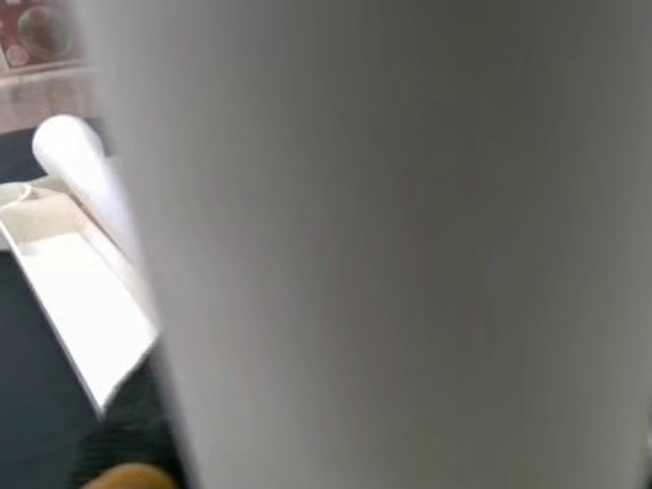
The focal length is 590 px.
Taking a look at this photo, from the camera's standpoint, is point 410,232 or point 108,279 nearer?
point 410,232

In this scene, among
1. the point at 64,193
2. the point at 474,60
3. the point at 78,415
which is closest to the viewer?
the point at 474,60

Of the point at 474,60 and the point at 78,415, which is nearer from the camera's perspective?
the point at 474,60

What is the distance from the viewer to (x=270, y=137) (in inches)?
1.97

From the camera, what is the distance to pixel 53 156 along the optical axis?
43.3 cm

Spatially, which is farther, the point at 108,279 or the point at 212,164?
the point at 108,279

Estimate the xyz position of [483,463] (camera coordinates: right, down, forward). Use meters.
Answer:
(0.017, 0.023, 0.064)

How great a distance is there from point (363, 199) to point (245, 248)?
0.01 m

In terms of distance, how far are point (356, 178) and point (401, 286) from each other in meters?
0.01

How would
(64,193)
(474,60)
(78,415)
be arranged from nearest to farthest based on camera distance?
(474,60) → (78,415) → (64,193)

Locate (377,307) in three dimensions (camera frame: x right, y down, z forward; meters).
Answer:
(0.005, 0.006, 0.056)

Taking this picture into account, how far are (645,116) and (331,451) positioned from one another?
0.04m

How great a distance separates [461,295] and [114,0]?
40mm

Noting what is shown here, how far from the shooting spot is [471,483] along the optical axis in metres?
0.07

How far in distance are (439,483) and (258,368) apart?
0.078 ft

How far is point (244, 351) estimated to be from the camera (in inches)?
2.40

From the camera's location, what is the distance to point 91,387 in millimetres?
281

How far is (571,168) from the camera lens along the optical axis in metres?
0.05

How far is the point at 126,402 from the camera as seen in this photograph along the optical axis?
76mm

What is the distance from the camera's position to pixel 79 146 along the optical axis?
0.43 metres

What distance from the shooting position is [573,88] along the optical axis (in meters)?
0.05

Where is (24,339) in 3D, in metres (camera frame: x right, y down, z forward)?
(-0.182, 0.057, 0.359)

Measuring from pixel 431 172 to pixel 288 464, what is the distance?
3.7 cm
